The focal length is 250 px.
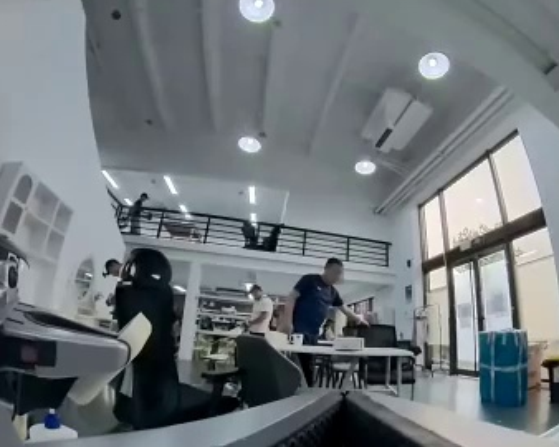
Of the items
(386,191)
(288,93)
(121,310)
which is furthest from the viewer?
(386,191)

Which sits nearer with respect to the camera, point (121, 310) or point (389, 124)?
point (121, 310)

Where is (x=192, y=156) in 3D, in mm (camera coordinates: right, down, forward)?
(-2622, -2021, 7729)

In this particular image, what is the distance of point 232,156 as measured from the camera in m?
7.742

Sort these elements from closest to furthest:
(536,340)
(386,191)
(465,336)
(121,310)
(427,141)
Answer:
(121,310) < (536,340) < (465,336) < (427,141) < (386,191)

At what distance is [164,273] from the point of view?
110.0 centimetres

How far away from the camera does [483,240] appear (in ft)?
11.975

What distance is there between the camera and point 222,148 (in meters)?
7.768

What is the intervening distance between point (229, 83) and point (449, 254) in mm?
6688

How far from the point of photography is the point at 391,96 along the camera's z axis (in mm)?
4542

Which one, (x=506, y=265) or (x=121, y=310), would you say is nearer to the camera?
(x=121, y=310)

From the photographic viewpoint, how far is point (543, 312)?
7.009 ft

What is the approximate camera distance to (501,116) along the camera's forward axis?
3.368 m

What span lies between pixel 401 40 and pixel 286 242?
5526 millimetres

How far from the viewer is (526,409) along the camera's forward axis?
4.254 feet

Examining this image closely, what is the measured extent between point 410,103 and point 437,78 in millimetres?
814

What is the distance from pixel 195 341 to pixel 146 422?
591.1 cm

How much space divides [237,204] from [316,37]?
18.417 feet

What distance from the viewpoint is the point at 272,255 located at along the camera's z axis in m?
6.533

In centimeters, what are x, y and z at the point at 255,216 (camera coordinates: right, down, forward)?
(-85.2, -27.1, 916.5)

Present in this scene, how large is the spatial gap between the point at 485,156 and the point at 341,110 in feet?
11.452

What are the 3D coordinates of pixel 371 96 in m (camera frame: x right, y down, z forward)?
(1.955, -2.982, 5.341)

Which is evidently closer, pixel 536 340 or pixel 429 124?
pixel 536 340
